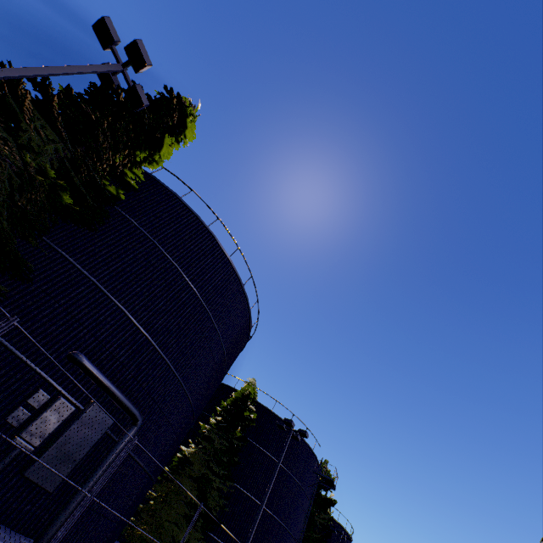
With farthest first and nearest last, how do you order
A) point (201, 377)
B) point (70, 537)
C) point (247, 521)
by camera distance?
point (247, 521), point (201, 377), point (70, 537)

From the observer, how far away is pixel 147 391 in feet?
36.4

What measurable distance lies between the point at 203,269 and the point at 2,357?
7.90 metres

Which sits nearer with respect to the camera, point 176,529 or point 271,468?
point 176,529

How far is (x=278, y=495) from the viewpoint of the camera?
867 inches

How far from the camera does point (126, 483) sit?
10766 mm

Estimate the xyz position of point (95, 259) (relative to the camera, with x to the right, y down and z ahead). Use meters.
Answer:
(-6.98, -0.49, 10.77)

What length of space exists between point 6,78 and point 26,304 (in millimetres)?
6430

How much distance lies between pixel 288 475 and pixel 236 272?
19136 mm

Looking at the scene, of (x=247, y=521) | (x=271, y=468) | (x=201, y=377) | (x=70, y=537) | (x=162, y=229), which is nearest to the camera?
(x=70, y=537)

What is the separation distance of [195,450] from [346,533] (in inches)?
1376

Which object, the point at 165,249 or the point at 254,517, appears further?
the point at 254,517

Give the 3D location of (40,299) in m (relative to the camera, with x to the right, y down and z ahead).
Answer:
(-7.83, 0.93, 9.20)

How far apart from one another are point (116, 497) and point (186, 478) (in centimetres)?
563

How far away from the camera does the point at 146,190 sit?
45.1 ft

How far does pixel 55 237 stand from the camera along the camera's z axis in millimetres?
10422

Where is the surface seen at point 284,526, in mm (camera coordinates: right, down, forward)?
(1047, 20293, 21609)

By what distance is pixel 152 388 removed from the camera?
37.0 ft

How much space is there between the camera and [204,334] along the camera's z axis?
13.8 metres

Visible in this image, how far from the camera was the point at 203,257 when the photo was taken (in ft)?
46.5

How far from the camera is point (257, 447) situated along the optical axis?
75.1ft

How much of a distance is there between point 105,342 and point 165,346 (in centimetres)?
247

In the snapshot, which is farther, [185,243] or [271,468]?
[271,468]
